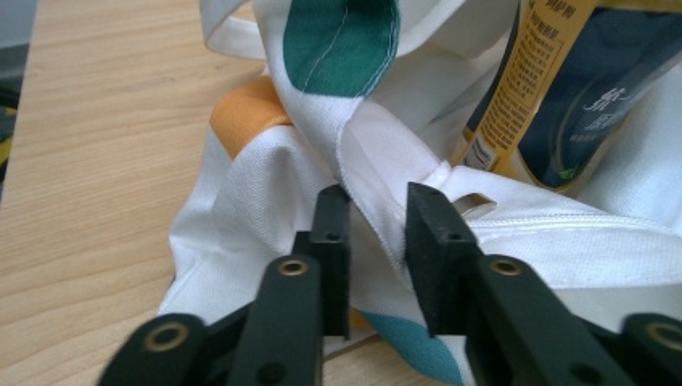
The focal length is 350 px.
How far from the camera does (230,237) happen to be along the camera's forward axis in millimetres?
141

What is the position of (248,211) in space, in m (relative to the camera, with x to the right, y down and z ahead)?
(-0.033, 0.007, 0.125)

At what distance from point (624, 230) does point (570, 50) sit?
0.062 meters

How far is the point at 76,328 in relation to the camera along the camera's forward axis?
14.9cm

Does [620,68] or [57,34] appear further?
[57,34]

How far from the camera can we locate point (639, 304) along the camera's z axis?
141 mm

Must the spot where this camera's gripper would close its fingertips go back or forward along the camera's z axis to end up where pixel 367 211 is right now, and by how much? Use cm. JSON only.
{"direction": "back", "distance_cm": 1.9}

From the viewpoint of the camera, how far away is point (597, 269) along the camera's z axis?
12.6cm

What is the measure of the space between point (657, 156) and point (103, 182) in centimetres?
27.1

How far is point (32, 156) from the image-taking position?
20.2cm

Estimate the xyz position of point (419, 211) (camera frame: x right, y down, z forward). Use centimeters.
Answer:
(2.0, 0.5, 8.8)

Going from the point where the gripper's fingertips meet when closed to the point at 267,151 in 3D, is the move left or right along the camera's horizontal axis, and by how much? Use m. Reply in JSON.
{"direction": "left", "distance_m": 0.036}

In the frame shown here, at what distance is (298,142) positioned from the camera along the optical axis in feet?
0.393

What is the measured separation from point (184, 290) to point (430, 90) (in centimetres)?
17.4

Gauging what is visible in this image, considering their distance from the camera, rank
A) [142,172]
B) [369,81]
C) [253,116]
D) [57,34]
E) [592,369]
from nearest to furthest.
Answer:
[592,369], [369,81], [253,116], [142,172], [57,34]

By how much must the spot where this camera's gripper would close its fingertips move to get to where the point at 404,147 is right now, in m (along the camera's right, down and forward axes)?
(0.015, -0.026, 0.024)

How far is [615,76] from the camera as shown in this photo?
114 millimetres

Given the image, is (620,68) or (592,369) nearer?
(592,369)

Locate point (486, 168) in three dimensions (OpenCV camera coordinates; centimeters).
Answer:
(6.7, -1.2, 16.2)

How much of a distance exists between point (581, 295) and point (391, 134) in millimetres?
100

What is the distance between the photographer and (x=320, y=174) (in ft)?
0.355

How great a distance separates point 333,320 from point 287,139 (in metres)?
0.068

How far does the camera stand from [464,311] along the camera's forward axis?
0.077 metres

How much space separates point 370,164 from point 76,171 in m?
0.181

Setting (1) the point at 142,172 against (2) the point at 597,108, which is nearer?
(2) the point at 597,108

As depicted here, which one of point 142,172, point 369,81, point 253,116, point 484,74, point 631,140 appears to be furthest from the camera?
point 484,74

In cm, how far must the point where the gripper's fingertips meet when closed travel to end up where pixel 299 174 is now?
2.7
